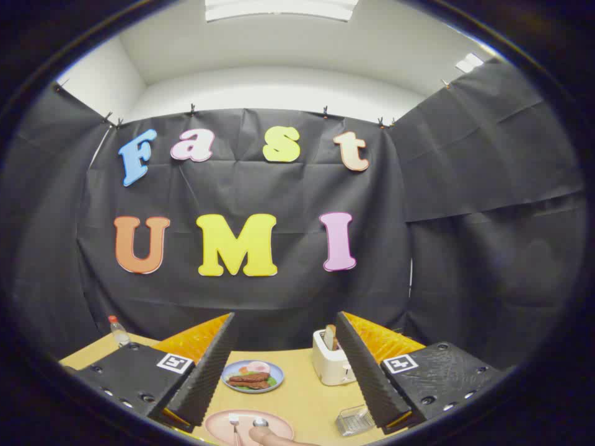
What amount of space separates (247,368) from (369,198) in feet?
3.16

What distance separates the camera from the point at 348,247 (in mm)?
875

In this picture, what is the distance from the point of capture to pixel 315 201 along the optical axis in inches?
34.31

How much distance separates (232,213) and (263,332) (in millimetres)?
604

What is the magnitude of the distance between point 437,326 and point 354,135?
1.19 m

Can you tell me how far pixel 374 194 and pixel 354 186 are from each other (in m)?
0.11

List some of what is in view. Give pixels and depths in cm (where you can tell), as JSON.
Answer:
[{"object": "white toaster", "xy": [330, 358], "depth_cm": 39.7}, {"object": "fork", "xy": [233, 421]}, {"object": "wire cutlery holder", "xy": [354, 421]}, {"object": "small bottle", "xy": [118, 331]}, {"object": "pink plate", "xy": [276, 422]}]

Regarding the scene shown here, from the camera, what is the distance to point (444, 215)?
685 millimetres

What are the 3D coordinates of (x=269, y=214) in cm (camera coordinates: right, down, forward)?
(-11.3, -4.0, 82.0)

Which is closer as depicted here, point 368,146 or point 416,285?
point 416,285

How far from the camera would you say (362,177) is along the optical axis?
36.71 inches

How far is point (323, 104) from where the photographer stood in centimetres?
96.0

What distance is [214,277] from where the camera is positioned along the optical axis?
2.402ft

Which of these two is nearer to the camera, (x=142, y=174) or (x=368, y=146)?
(x=142, y=174)

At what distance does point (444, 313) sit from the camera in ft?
2.01

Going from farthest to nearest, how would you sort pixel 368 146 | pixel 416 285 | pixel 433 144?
pixel 368 146 → pixel 416 285 → pixel 433 144

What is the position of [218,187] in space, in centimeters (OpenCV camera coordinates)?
(-33.0, -17.3, 78.1)

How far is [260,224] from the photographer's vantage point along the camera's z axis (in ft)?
2.65
